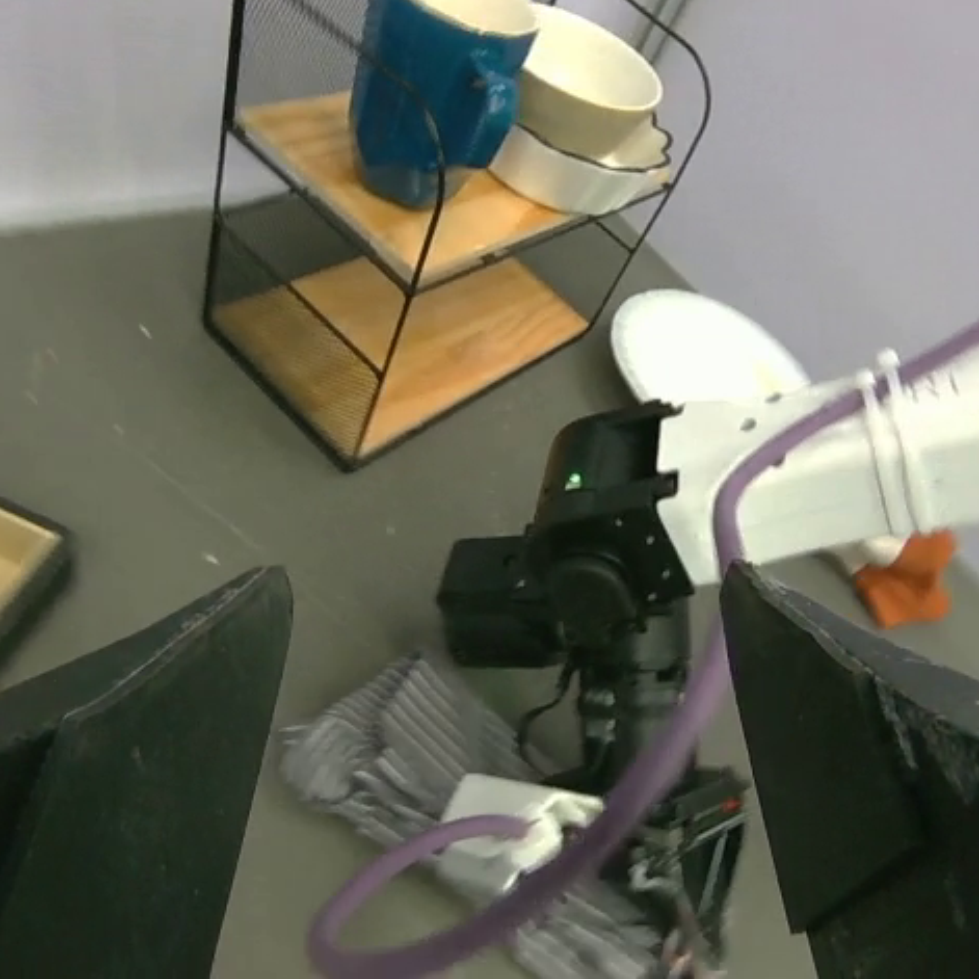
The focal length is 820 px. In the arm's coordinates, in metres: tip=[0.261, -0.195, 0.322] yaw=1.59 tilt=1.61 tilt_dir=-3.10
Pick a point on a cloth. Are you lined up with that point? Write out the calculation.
Cloth: at (383, 761)
Spot straight below the gripper: (263, 957)
Gap right in the picture ≈ 0.044 m
Gap up in the picture ≈ 0.097 m
Picture right, in the arm's axes = (cos(yaw), sin(yaw)) = (cos(1.59), sin(1.59)) = (-0.019, 1.000)
Picture up, in the arm's axes = (-sin(yaw), cos(yaw)) = (-1.000, -0.019)
Move = gap right × picture right + gap up × picture up = 0.044 × (-0.019, 1.000) + 0.097 × (-1.000, -0.019) = (-0.098, 0.042) m
Target = tip + move = (0.261, -0.195) + (-0.098, 0.042) = (0.163, -0.153) m
Distance to move = √((-0.098)² + 0.042²) = 0.107 m
Lined up (within 0.02 m)? 0.107 ≥ 0.02, so no
